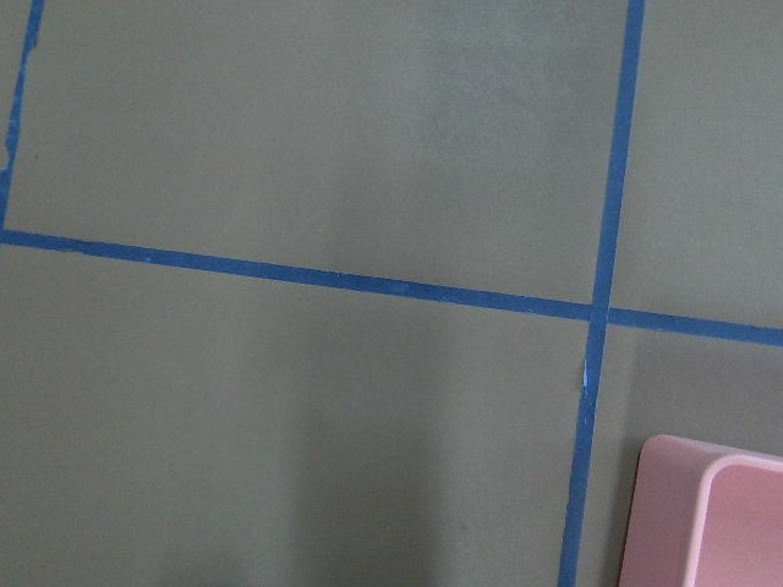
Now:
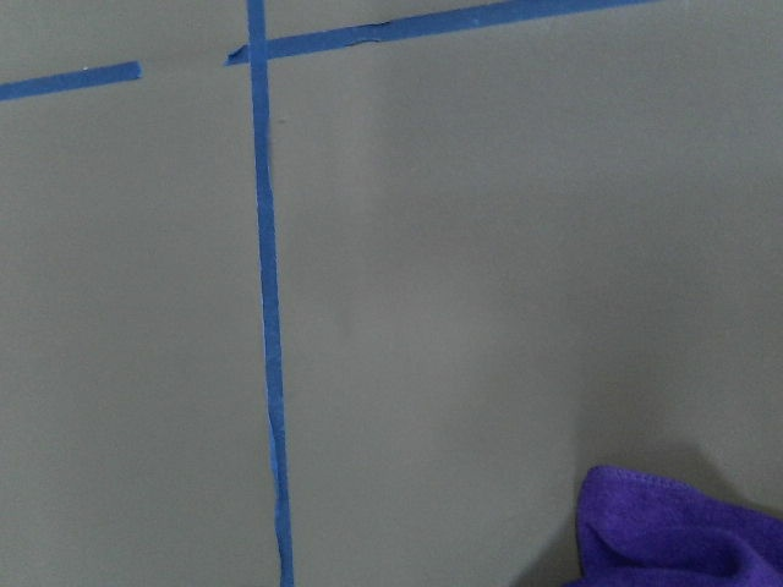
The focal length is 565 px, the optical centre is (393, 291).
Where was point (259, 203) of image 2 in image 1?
out of view
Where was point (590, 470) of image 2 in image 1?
out of view
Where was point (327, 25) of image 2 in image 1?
[48, 231]
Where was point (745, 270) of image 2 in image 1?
[283, 475]
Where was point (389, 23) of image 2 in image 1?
[91, 243]
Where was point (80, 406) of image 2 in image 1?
out of view
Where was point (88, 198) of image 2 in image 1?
out of view
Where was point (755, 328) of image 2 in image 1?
[283, 517]
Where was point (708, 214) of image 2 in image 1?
[268, 431]
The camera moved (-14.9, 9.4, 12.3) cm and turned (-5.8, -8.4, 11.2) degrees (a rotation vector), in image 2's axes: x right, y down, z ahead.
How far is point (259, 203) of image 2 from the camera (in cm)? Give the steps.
Match in image 1: out of view, so can't triangulate
Depth: about 29.9 cm
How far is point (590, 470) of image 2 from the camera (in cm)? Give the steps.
Match in image 1: out of view, so can't triangulate
Depth: about 26.4 cm
